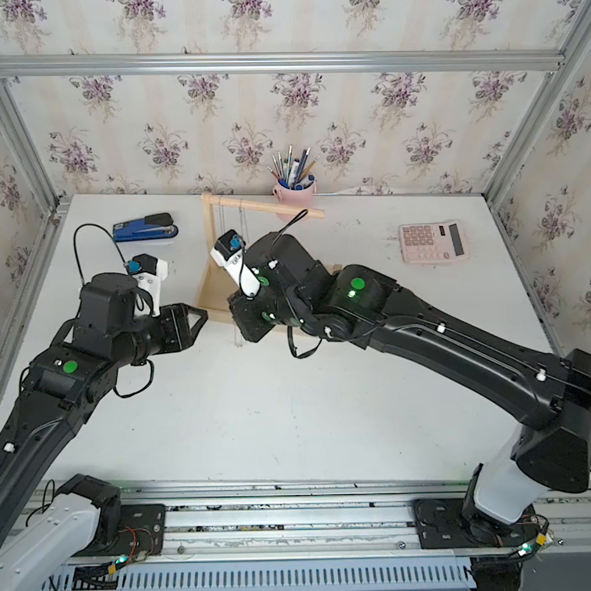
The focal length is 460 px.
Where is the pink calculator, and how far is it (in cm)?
(421, 244), 111.6 cm
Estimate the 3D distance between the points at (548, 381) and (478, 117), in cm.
83.5
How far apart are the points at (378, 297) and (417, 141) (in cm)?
77.5
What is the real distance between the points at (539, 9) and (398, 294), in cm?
77.7
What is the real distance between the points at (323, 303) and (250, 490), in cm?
48.1
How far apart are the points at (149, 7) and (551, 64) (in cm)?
83.3
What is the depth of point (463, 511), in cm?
67.2
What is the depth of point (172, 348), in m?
0.655
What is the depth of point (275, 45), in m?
0.970
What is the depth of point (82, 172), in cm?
119.9
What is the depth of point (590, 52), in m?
0.929
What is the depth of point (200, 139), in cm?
112.6
